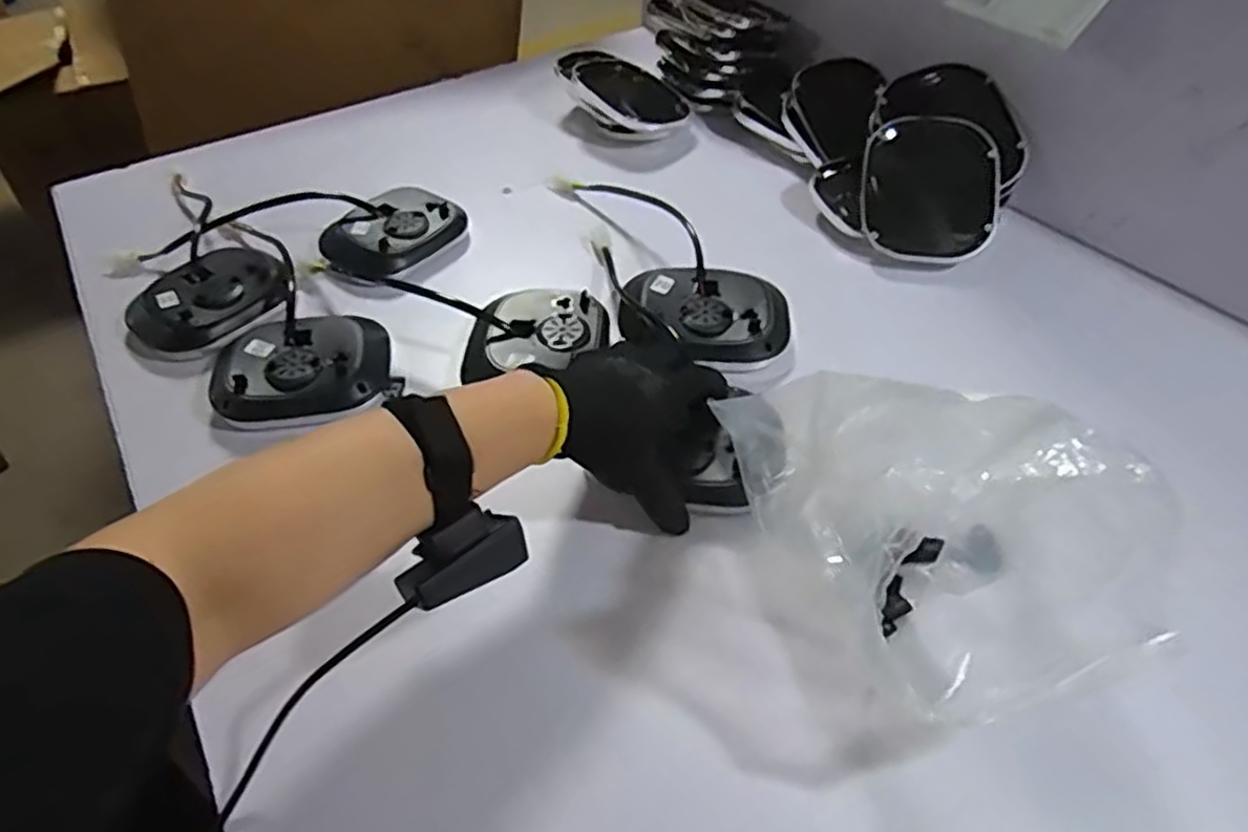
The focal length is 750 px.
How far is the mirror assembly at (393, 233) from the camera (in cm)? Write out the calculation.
Edge pixels: (332, 268), (449, 200)
Actual span ≈ 13.5 cm
Apparent span = √((449 - 332)² + (268 - 200)²) = 135 px
Distance = focal length × actual span / apparent span = 750 × 13.5 / 135 = 75.0 cm
